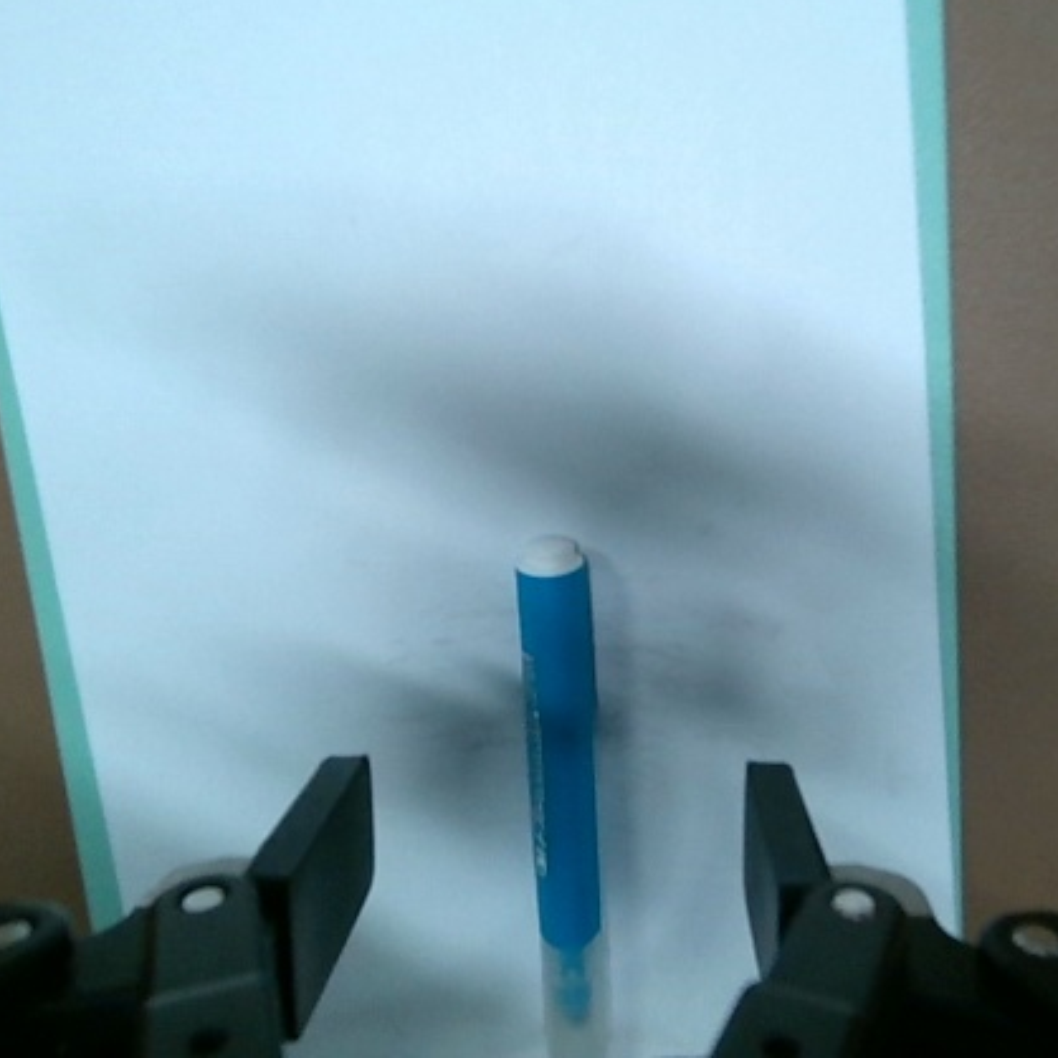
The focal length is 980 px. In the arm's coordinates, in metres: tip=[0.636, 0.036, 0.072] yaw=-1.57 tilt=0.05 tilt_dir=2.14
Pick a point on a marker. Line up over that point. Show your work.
Marker: at (553, 730)
Going straight down, the gripper lands at: (588, 685)
Error right in the picture ≈ -0.008 m
Error up in the picture ≈ -0.009 m
Picture right, in the arm's axes = (cos(yaw), sin(yaw)) = (cos(-1.57), sin(-1.57)) = (0.001, -1.000)
Picture up, in the arm's axes = (-sin(yaw), cos(yaw)) = (1.000, 0.001)
Move = error right × picture right + error up × picture up = -0.008 × (0.001, -1.000) + (-0.009) × (1.000, 0.001) = (-0.009, 0.008) m
New position = tip + move = (0.636, 0.036) + (-0.009, 0.008) = (0.627, 0.044) m
Distance to move = √((-0.009)² + 0.008²) = 0.012 m
Lined up before the move (within 0.02 m)? 0.012 < 0.02, so yes
